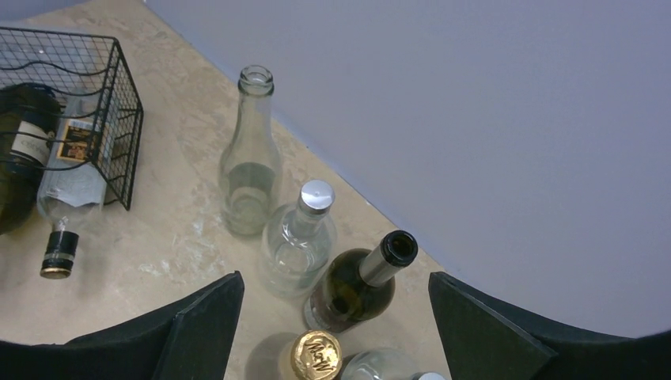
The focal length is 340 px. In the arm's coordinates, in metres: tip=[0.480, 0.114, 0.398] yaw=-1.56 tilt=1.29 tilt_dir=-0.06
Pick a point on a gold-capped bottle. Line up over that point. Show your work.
Gold-capped bottle: pixel (311, 356)
Where the gripper would land: (264, 363)
Error right in the image ~ 0.003 m
Error up in the image ~ -0.024 m, ignoring height (the point only appears above the landing spot because of the viewpoint)
Image right, in the arm's axes = (cos(yaw), sin(yaw)) = (cos(-1.56), sin(-1.56)) = (0.011, -1.000)
Image up, in the arm's axes = (-sin(yaw), cos(yaw)) = (1.000, 0.011)
Move = error right * image right + error up * image up = 0.003 * (0.011, -1.000) + (-0.024) * (1.000, 0.011) = (-0.024, -0.003) m
Target = tip + move = (0.480, 0.114) + (-0.024, -0.003) = (0.456, 0.111) m
Distance to move = sqrt((-0.024)**2 + (-0.003)**2) = 0.024 m
Lined up already (within 0.02 m)? 0.024 >= 0.02, so no
